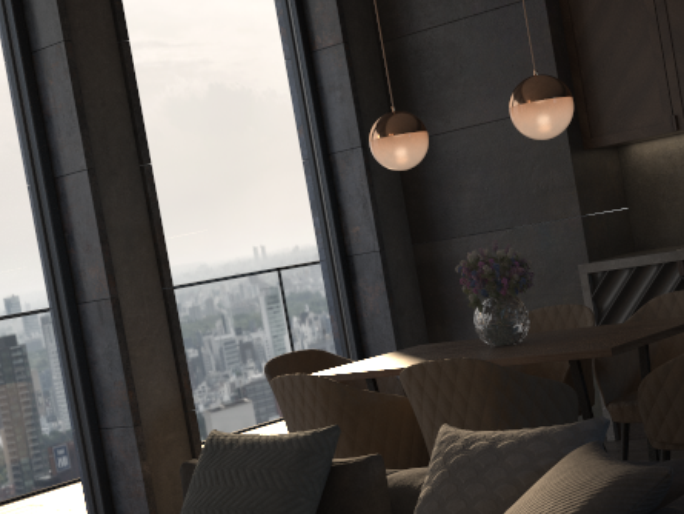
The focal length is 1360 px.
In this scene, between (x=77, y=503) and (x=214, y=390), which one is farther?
(x=214, y=390)

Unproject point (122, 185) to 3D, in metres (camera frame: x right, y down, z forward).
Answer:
(-1.03, -0.34, 6.51)

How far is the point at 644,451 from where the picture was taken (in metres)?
6.64

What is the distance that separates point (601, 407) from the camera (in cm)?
725

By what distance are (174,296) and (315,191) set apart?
151 centimetres

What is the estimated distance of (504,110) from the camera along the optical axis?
24.5 feet

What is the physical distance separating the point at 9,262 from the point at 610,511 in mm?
4226

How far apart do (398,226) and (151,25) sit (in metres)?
1.85

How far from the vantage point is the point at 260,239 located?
7.50 meters

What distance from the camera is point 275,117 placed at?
770cm

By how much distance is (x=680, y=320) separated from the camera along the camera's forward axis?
194 inches

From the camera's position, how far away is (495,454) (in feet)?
10.8

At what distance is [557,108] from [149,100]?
2.81 m

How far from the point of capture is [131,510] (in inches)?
253

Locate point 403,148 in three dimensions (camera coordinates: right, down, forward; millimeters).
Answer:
(244, -427, 5357)

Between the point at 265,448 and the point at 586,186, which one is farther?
the point at 586,186

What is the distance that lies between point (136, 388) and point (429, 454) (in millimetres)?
2263

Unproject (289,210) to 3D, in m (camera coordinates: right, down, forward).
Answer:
(-0.29, -0.26, 7.69)

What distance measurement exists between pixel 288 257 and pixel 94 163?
61.8 inches

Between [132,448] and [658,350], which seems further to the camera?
[132,448]

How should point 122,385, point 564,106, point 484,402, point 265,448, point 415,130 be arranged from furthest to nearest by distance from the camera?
1. point 122,385
2. point 415,130
3. point 564,106
4. point 484,402
5. point 265,448

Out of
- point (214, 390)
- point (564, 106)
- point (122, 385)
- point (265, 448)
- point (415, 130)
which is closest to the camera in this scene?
point (265, 448)

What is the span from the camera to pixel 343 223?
25.9ft
